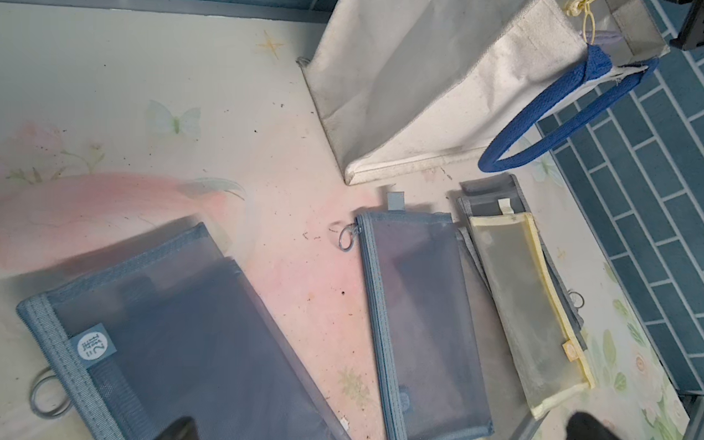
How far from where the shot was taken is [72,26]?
1.105 ft

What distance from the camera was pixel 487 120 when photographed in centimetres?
35.5

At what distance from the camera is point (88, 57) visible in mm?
334

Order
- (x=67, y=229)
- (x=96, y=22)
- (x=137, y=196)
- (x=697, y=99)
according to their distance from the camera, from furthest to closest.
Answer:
(x=697, y=99)
(x=96, y=22)
(x=137, y=196)
(x=67, y=229)

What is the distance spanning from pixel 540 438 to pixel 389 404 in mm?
209

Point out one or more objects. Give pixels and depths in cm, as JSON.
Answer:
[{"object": "off-white canvas bag", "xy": [437, 42], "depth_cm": 30.3}]

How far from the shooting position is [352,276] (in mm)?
377

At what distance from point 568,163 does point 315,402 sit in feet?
2.149

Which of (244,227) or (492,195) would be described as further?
(492,195)

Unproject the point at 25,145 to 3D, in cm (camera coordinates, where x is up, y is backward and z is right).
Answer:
(5.2, -29.3, -23.7)

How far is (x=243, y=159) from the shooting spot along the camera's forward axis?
36.4 cm

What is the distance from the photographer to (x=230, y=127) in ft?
1.213

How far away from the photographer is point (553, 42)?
256mm

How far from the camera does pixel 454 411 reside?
0.370 metres

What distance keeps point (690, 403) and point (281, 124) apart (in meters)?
0.815

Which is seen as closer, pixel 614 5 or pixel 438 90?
pixel 438 90

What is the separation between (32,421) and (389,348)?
0.843 feet

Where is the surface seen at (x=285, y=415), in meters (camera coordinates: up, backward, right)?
(-0.138, -0.290, -0.048)
